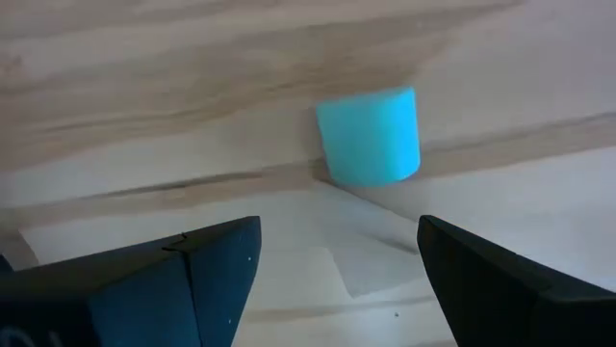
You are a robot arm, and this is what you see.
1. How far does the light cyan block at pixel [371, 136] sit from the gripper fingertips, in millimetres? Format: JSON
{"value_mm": 35}
